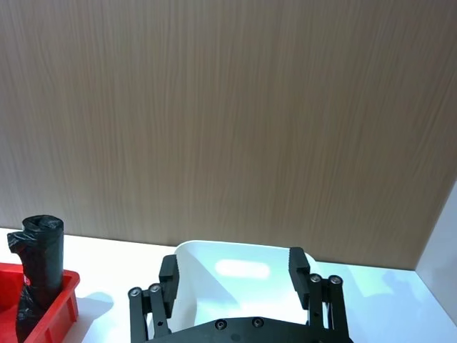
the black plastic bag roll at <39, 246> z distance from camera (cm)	32.1
